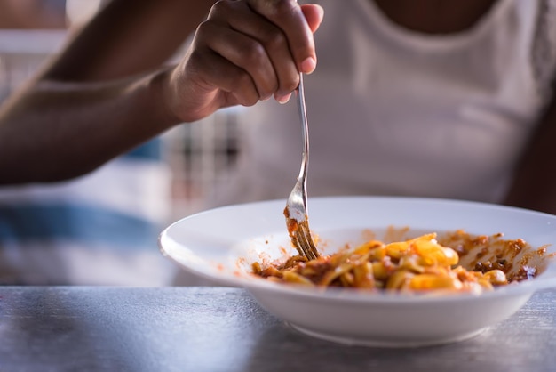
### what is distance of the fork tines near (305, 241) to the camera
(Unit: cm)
68.7 cm

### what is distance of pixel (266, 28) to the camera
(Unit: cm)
66.4 cm

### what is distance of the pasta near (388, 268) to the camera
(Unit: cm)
58.6 cm

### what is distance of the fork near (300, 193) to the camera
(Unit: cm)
69.9 cm

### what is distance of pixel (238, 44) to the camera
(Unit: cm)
66.6 cm

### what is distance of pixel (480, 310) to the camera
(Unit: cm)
55.4 cm

